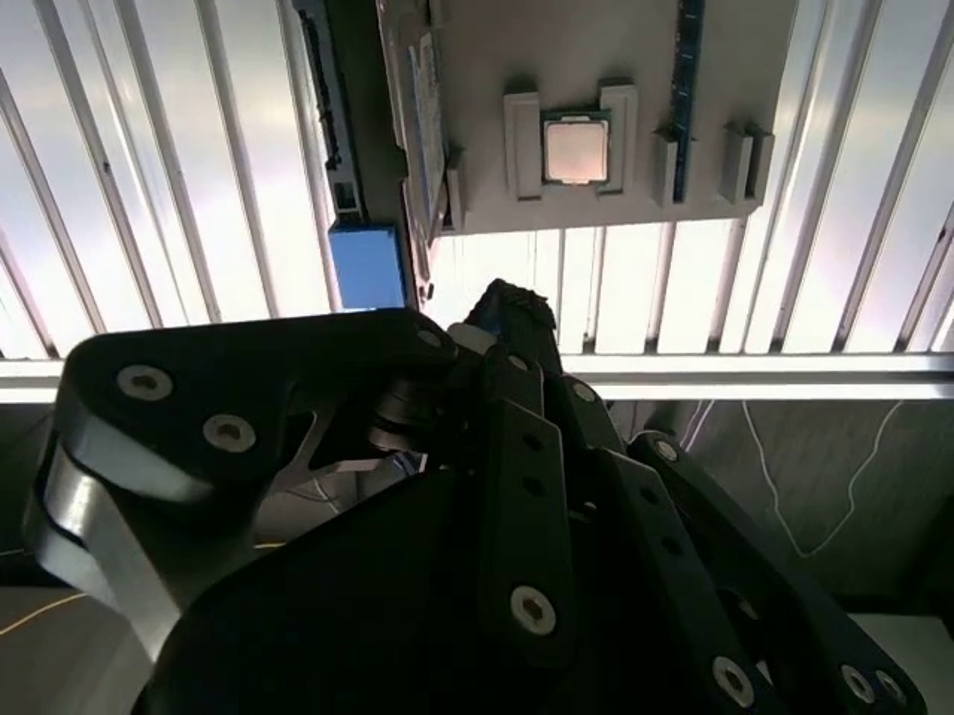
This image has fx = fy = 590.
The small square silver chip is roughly 3 cm across.
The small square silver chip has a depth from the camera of 30 cm.
